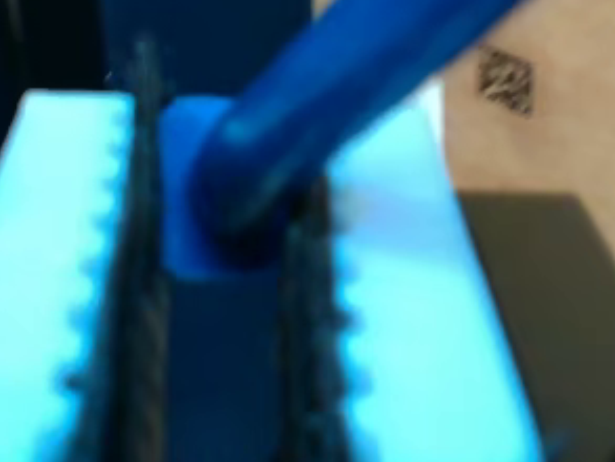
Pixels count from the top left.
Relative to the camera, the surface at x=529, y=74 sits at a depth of 14 inches.
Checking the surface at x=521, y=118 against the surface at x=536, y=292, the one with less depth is the surface at x=536, y=292.
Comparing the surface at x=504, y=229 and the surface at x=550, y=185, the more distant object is the surface at x=550, y=185.
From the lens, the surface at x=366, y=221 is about 4 inches away.
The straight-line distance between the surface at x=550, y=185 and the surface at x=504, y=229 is 12 inches.
